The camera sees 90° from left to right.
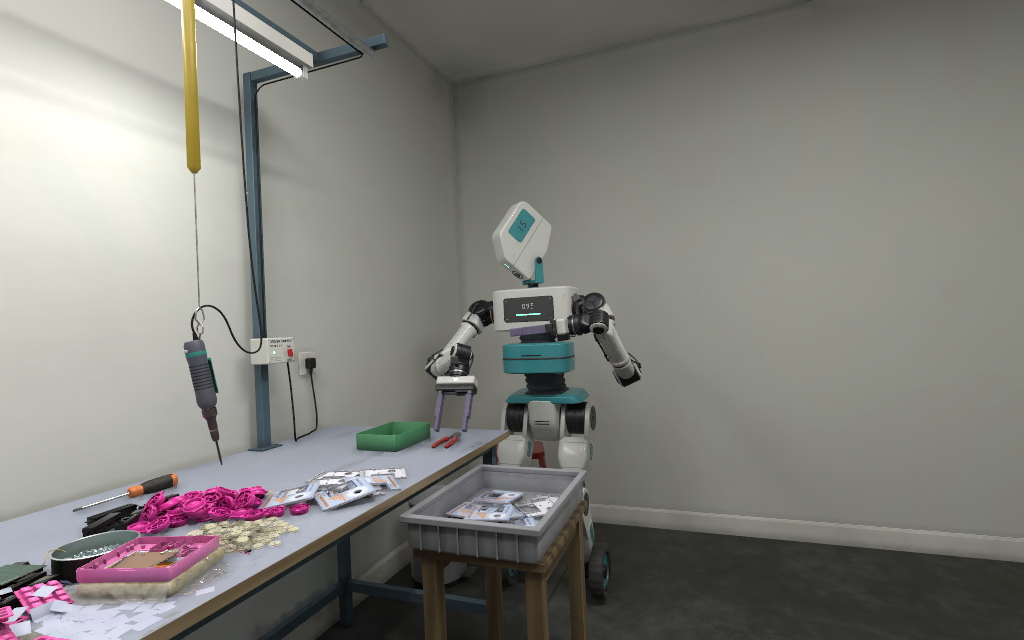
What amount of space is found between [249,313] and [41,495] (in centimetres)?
70.4

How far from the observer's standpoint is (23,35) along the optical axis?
1152mm

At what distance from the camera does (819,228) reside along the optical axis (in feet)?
8.09

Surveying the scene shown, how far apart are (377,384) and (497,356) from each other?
3.007ft

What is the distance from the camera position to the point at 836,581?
2104 millimetres

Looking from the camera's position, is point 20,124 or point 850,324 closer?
point 20,124

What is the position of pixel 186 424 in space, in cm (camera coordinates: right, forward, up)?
(-92.6, 146.5, -29.7)

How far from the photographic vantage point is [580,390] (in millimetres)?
2140

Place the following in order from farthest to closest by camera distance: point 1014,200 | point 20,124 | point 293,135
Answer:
point 1014,200, point 293,135, point 20,124

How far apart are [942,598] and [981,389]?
0.91m

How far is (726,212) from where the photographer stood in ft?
8.56

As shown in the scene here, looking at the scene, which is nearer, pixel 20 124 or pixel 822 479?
pixel 20 124

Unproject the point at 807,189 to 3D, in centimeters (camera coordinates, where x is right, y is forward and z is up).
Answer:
(142.4, 248.2, 62.9)

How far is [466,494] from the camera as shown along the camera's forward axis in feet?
4.55

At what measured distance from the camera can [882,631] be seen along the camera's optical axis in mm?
1763

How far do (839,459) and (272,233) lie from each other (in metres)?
2.65

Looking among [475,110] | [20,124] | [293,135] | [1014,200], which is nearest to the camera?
[20,124]

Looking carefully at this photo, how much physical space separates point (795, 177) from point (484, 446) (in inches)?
80.44

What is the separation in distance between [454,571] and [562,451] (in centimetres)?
74.3

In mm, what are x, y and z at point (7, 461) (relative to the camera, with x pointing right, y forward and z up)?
(-1069, 1091, -300)

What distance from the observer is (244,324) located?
166.3 centimetres

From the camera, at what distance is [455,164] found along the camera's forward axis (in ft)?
10.33
